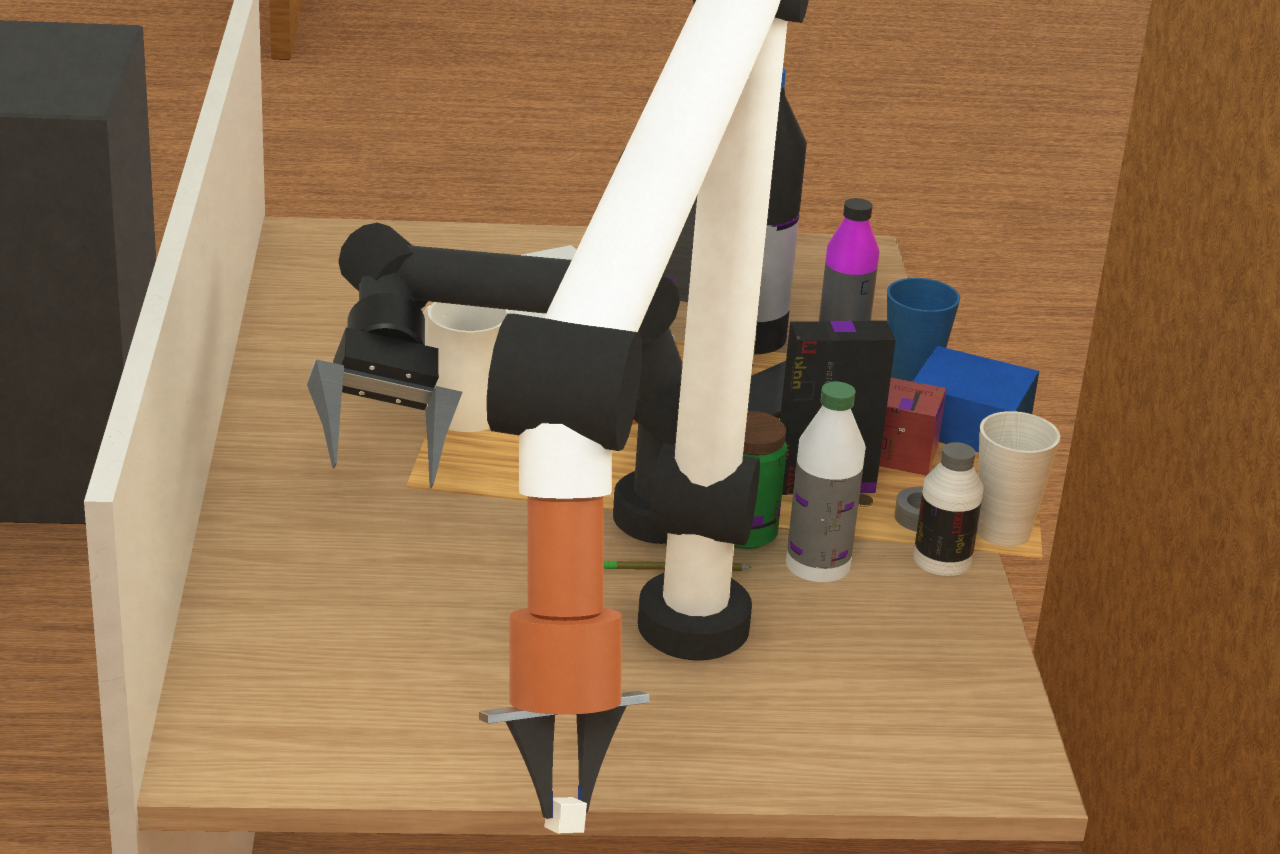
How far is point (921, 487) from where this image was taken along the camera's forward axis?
2199 millimetres

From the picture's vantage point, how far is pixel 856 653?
6.540 feet

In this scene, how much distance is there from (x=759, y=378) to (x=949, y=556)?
0.378 m

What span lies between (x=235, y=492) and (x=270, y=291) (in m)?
0.416

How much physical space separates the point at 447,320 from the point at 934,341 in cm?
51.3

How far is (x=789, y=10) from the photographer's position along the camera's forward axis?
1.705 meters

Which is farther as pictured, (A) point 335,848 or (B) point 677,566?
(A) point 335,848

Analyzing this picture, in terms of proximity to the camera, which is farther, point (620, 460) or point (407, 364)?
point (620, 460)

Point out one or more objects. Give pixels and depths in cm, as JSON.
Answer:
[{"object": "bottle", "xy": [826, 489], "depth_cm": 203.5}]

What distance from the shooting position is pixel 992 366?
2338mm

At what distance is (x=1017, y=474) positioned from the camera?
2.101 metres

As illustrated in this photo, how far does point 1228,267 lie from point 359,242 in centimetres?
88.7

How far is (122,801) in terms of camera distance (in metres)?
1.751

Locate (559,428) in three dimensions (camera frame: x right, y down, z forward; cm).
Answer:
(-5.0, 0.1, 139.1)

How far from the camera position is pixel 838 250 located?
2403 mm

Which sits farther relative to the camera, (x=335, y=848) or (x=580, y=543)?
(x=335, y=848)

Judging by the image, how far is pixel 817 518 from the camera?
205.2cm

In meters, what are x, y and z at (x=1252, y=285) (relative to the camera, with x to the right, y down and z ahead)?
(0.607, -0.140, 2.242)
